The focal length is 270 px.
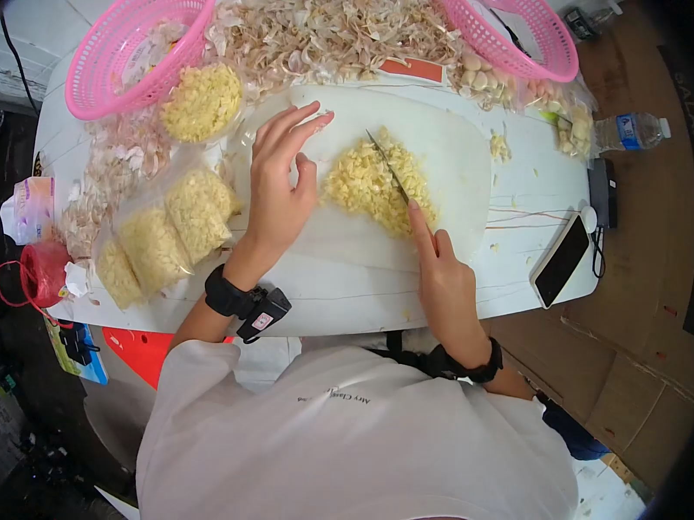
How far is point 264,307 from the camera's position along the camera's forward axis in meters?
0.274

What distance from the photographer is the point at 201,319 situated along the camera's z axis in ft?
0.865

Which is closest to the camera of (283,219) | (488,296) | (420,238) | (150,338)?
(283,219)

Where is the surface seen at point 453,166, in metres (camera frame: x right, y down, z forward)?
(0.138, -0.118, 0.305)

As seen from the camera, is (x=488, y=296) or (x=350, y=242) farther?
(x=488, y=296)

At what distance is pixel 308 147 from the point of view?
0.935 feet

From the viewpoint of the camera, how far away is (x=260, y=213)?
8.99 inches

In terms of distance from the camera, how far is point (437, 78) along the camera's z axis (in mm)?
271

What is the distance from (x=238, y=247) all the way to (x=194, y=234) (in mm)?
55

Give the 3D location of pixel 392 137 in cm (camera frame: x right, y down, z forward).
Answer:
(5.5, -14.2, 28.4)

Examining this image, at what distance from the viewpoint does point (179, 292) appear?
0.979 feet

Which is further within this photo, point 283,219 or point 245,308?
point 245,308

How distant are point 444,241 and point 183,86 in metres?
0.336

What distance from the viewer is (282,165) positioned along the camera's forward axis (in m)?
0.209

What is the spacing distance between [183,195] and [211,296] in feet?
0.373

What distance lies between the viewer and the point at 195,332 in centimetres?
26.3

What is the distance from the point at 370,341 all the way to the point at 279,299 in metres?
0.170

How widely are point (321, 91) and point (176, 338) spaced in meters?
0.351

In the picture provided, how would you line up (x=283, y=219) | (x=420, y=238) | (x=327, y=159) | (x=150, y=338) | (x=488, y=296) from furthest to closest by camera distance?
(x=150, y=338) → (x=488, y=296) → (x=327, y=159) → (x=420, y=238) → (x=283, y=219)

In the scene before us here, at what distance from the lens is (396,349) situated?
36.8cm

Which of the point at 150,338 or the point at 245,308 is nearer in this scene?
the point at 245,308

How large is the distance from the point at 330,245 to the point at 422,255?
0.345 feet

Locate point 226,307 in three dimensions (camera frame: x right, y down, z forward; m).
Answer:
(-0.122, 0.050, 0.250)
